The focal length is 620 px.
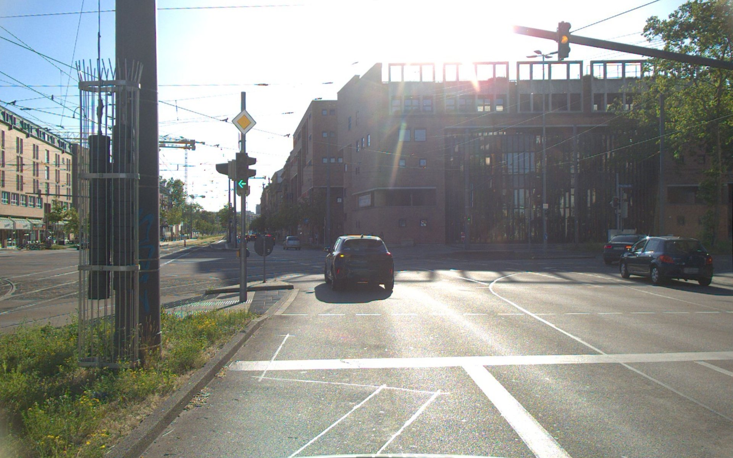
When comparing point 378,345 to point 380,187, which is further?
point 380,187

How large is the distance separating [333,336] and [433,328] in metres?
1.79

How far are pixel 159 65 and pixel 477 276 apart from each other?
16751mm

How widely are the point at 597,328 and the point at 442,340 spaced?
2.94 m

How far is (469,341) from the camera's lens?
867 cm

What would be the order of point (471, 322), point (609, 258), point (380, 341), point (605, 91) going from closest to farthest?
point (380, 341), point (471, 322), point (609, 258), point (605, 91)

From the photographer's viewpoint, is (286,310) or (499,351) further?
(286,310)

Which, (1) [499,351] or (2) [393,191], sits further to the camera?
(2) [393,191]

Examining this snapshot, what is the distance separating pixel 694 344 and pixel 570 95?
233ft

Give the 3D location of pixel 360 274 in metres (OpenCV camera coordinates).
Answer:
(-0.32, 1.24, 16.22)

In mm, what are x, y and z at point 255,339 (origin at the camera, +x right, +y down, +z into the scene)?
(-1623, 1522, 8577)

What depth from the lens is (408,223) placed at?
70616 mm

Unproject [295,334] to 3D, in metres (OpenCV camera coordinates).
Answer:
(-1.13, 1.53, 9.04)

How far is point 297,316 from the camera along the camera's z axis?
1106 centimetres

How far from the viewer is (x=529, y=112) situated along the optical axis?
7062 centimetres

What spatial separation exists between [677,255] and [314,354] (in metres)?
15.5

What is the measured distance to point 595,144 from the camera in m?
67.5

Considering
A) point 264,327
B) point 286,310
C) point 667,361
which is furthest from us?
point 286,310

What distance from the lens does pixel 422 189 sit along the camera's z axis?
7345cm

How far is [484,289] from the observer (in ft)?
55.4

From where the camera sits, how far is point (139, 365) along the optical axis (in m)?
6.16

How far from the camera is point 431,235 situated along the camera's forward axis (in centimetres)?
7057

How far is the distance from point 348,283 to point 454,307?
4.61 meters
